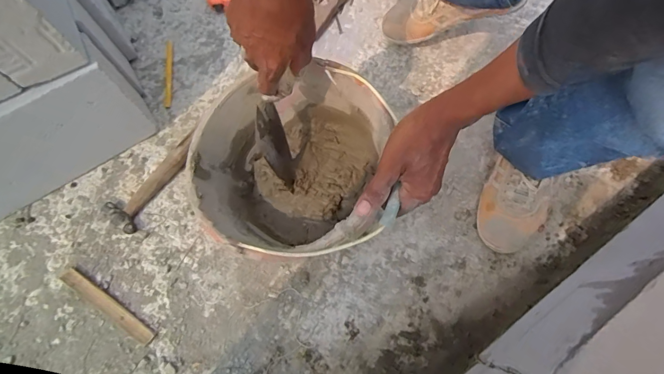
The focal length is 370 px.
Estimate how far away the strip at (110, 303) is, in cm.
62.8
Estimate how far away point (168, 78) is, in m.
0.807
